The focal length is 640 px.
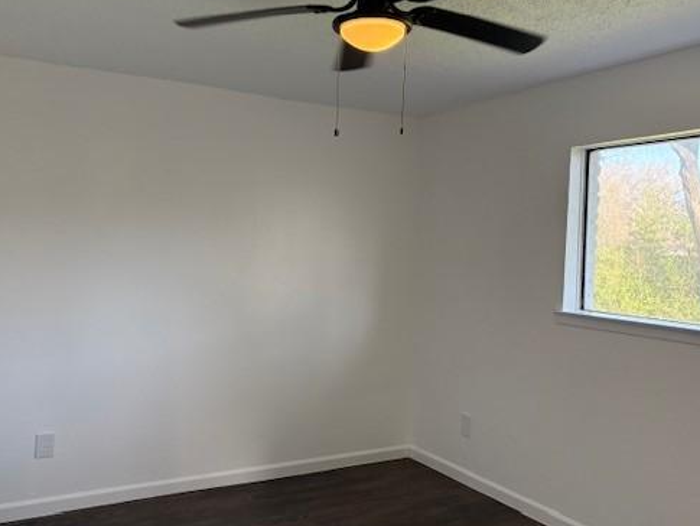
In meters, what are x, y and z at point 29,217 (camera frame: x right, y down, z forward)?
(-1.59, -0.22, 3.24)

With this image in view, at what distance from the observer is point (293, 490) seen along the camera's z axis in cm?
369

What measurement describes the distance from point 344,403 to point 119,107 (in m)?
2.20

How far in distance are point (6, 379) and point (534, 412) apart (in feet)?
8.89

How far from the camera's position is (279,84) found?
11.5 ft

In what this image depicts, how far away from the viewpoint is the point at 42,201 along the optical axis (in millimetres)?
3267

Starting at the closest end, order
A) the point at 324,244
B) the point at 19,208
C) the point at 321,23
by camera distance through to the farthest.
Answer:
the point at 321,23, the point at 19,208, the point at 324,244

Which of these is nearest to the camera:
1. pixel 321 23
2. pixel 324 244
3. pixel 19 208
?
pixel 321 23

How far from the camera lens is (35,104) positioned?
3.23m

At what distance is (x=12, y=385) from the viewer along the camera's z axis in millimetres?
3216

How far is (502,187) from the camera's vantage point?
3.64 meters

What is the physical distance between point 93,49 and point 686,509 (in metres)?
3.30

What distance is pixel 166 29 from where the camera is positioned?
268 cm

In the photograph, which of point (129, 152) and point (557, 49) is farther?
point (129, 152)

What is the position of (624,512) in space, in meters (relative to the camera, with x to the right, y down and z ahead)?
(1.27, 1.15, 2.89)

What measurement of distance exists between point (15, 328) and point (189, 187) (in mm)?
1143

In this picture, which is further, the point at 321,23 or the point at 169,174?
the point at 169,174

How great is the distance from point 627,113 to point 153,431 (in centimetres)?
292

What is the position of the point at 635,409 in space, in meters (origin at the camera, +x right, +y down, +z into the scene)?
(1.30, 0.67, 2.85)

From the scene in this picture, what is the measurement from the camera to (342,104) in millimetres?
3960

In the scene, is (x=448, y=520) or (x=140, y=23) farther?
(x=448, y=520)

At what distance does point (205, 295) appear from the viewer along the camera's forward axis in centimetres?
367

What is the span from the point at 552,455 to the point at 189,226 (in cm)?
231
